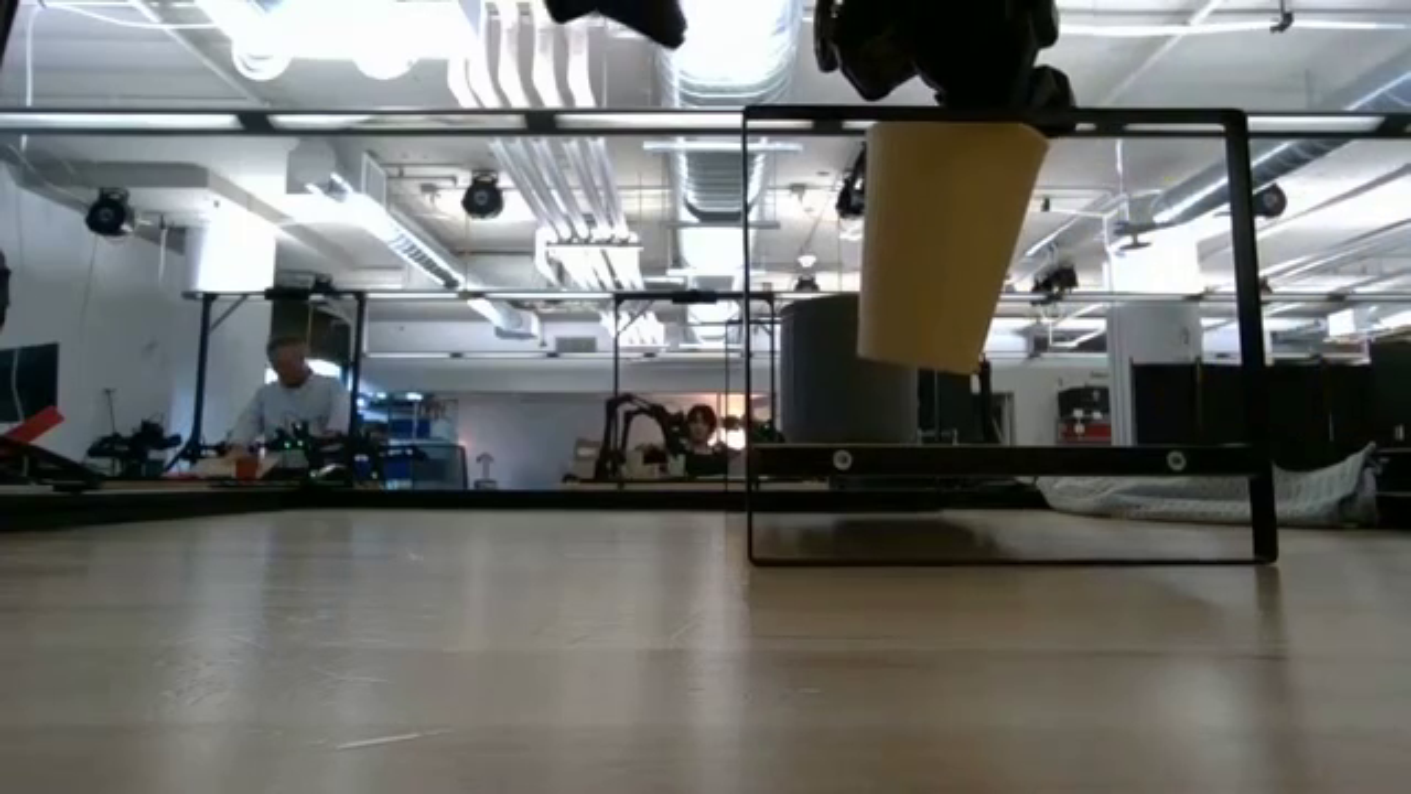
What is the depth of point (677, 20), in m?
0.403
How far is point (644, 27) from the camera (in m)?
0.423
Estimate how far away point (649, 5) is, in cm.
39.6
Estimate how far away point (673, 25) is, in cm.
40.2
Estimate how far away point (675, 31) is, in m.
0.421
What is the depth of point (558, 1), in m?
0.460
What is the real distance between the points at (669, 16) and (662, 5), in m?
0.006
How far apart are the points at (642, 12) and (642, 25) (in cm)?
0.7
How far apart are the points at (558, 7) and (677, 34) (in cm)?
9.6
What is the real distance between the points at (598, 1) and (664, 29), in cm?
4.3
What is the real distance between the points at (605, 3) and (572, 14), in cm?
8.3
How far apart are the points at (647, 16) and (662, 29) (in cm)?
1.2
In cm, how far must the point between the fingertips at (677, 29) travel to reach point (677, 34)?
0.7
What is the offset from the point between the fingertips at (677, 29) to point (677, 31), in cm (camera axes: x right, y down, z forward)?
0.0, -0.2, 0.7
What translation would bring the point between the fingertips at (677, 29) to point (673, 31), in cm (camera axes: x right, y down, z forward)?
-0.3, -0.2, 0.7
